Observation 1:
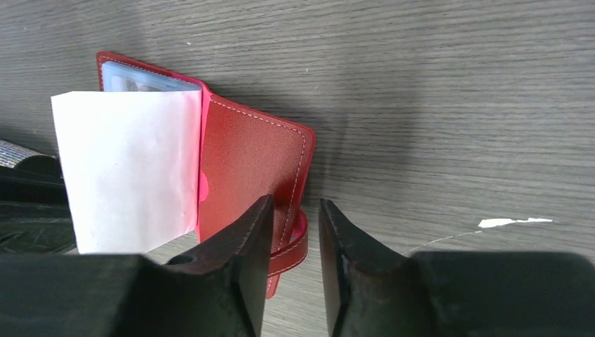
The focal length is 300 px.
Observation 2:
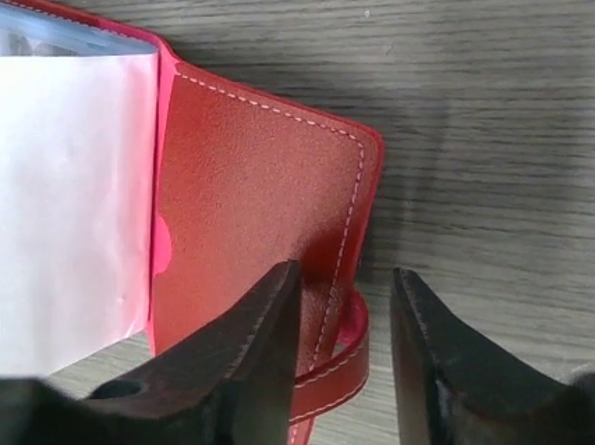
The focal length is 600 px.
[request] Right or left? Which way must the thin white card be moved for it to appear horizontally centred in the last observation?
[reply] Right.
